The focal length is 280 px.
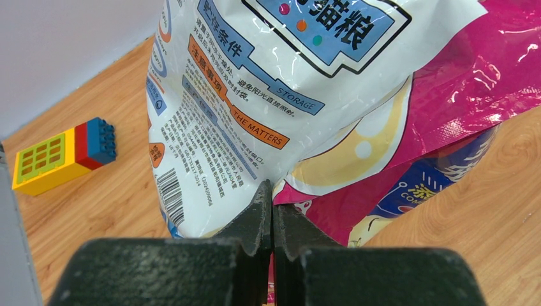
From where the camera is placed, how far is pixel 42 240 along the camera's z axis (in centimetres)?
37.5

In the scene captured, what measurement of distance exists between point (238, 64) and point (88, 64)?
514 millimetres

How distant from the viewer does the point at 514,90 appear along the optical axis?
0.076m

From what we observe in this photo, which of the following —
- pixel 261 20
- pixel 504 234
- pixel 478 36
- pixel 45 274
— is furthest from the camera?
pixel 45 274

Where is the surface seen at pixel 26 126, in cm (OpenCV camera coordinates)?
(-43.8, -5.2, 48.0)

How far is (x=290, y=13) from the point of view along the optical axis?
104 mm

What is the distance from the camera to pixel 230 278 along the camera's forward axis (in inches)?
1.24

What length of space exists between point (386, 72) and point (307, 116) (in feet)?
0.111

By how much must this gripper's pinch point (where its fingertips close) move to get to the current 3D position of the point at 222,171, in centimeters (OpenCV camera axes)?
(-2.8, -0.9, 0.6)

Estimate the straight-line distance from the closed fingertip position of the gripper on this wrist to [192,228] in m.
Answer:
0.052

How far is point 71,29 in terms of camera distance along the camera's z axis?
44.9cm

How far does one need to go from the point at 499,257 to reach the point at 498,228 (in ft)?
0.092

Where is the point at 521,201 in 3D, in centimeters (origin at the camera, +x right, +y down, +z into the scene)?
(24.6, 4.6, 27.3)

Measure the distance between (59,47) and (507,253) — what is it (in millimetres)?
671

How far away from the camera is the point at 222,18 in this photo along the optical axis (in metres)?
0.116

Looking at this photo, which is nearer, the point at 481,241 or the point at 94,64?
the point at 481,241

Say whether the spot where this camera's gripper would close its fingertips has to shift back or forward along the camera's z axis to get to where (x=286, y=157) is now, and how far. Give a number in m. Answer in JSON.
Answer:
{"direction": "back", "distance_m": 0.024}

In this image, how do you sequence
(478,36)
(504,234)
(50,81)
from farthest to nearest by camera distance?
(50,81) > (504,234) > (478,36)

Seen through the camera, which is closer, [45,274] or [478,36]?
[478,36]

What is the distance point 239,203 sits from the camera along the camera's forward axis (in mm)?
145

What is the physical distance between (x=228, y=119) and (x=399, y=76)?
0.081m

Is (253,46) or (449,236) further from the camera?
(449,236)

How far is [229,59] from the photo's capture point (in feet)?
0.399

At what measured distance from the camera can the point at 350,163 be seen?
9.5 cm

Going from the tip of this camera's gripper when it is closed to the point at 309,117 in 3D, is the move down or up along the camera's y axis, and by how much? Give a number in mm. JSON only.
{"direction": "up", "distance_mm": 33}

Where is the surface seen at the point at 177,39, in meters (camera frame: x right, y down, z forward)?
(-0.053, -0.062, 0.147)

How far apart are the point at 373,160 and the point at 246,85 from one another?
0.063m
